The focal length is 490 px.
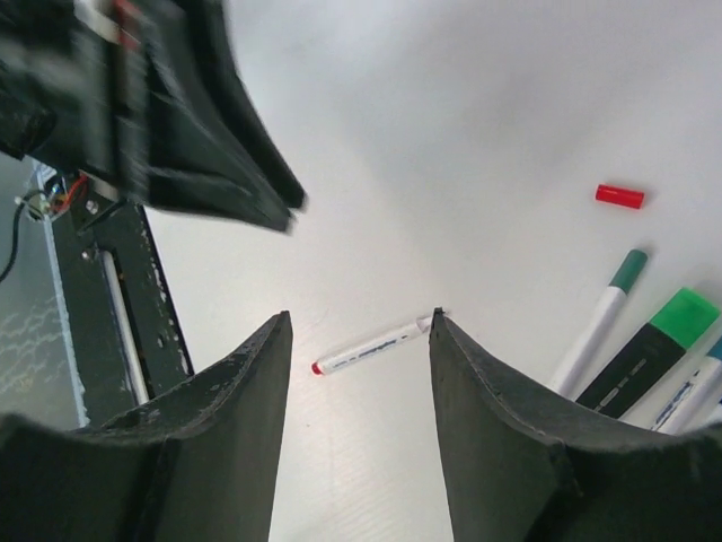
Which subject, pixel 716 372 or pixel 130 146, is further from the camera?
pixel 716 372

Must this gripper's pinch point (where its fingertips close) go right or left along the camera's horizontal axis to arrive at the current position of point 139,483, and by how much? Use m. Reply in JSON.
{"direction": "left", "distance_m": 0.023}

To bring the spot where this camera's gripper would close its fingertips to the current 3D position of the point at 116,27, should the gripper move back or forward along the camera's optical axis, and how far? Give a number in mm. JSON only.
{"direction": "forward", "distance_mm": 57}

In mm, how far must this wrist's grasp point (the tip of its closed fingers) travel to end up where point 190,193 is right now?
159

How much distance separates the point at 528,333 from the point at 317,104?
29.8 centimetres

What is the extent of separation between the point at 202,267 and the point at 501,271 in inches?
11.08

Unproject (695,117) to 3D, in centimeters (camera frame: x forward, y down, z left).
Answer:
(34.1, -10.9, -23.9)

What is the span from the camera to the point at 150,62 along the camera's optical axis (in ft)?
0.70

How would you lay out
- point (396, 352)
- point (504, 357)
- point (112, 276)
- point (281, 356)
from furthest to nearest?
1. point (112, 276)
2. point (396, 352)
3. point (504, 357)
4. point (281, 356)

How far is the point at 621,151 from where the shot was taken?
13.95 inches

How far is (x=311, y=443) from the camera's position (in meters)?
0.38

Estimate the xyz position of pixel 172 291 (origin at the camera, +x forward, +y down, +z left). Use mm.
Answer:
(478, 21, 185)

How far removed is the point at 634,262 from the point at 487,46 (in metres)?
0.23

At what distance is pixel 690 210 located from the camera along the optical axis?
325 mm

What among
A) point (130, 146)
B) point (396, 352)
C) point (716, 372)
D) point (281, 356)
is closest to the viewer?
point (281, 356)

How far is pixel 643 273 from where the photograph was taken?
324mm

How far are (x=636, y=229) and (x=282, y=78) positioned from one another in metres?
0.37

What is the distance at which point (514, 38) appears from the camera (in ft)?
1.37

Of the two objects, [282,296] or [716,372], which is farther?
[282,296]

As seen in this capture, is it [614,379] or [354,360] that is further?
[354,360]

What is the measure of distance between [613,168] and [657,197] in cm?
3.7

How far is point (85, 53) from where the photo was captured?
0.21m

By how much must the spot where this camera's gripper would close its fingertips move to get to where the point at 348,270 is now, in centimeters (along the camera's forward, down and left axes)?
(26.1, -1.7, 1.1)

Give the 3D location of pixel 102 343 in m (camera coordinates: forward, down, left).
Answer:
(0.486, 0.073, 0.259)

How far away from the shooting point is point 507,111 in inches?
15.72

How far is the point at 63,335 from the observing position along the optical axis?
0.51 metres

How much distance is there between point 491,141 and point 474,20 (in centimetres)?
12.9
